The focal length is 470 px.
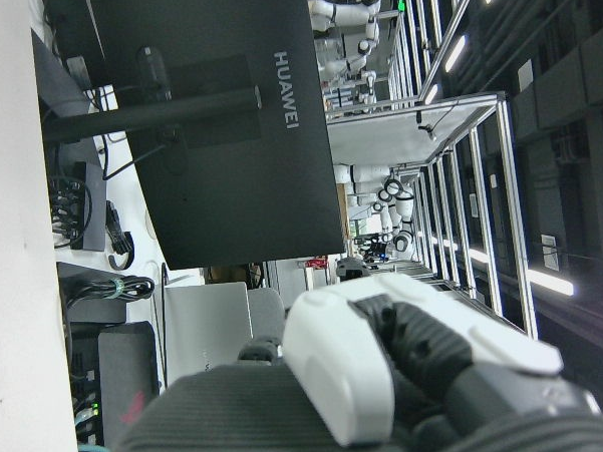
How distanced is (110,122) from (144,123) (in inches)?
1.76

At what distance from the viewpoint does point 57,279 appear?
1.824ft

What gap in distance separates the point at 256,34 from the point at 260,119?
0.382ft

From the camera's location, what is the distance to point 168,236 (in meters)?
0.807

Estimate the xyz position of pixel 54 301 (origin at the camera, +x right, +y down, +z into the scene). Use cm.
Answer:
(-28.6, 8.7, 54.3)

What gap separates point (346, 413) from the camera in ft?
0.268

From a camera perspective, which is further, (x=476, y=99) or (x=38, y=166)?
(x=476, y=99)

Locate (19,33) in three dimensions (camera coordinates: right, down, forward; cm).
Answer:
(-32.7, -22.4, 54.3)

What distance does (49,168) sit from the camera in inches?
25.96

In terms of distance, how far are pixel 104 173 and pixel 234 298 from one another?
333mm

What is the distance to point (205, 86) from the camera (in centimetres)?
68.4

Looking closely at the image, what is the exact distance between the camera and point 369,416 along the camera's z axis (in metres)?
0.081

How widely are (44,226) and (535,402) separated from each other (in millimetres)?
575

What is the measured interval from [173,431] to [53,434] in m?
0.516

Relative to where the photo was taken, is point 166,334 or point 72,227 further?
point 166,334

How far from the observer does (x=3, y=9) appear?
0.526 m

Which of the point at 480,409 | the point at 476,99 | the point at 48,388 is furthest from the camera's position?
the point at 476,99

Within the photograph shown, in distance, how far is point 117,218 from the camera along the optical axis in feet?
2.686

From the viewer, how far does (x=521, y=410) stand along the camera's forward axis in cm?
7.3

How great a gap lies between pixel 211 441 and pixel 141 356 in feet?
2.353

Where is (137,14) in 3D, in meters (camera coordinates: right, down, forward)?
(-0.236, -0.306, 0.674)

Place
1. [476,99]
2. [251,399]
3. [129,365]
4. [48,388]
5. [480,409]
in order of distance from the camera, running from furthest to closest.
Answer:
[476,99] > [129,365] > [48,388] > [251,399] > [480,409]

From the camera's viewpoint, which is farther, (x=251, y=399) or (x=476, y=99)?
(x=476, y=99)
